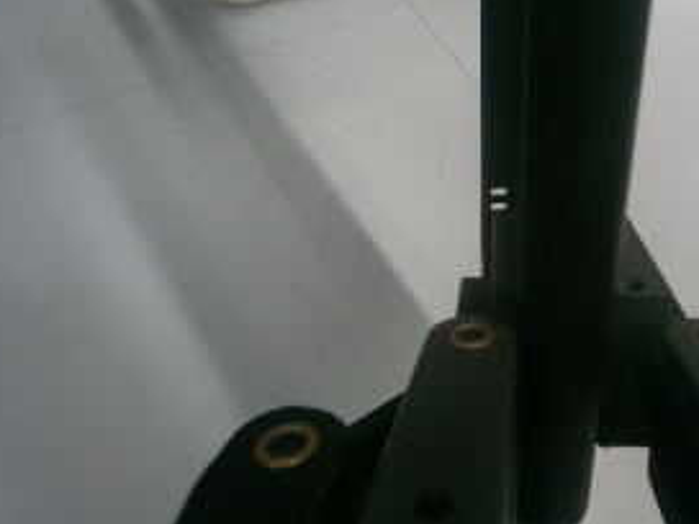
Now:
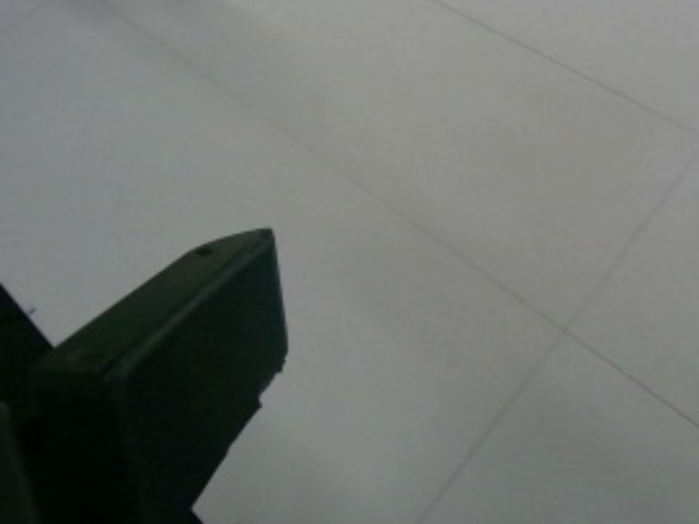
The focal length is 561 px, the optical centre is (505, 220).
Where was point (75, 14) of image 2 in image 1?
[196, 111]
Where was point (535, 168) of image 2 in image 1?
out of view
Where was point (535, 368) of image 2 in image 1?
out of view
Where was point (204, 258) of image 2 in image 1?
on the gripper
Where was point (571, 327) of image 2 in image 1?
out of view
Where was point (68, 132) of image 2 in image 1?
[141, 301]
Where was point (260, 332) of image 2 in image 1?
on the gripper
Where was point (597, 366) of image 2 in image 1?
out of view
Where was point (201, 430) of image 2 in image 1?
on the gripper
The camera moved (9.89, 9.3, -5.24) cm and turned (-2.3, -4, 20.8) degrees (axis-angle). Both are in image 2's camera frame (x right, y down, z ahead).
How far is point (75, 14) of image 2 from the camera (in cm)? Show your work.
Same point in image 1: (196, 111)
Lens distortion: small
Corrected for the turn = (196, 111) rotated by (2.3, 4, -20.8) degrees = (222, 199)
Disparity in y = 199 - 14 = 185 px
Pixels from centre = 199 - 220 = -21 px
Depth = (focal length * move down - pixels from centre * move ahead) / disparity = (561 * 9.3 - (-21) * (-5.24)) / 185 = (5217.3 - 110.04) / 185 = 5107.26 / 185 = 27.6 cm
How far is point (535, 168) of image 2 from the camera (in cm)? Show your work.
Same point in image 1: out of view, so can't triangulate
Estimated depth ≈ 21.0 cm
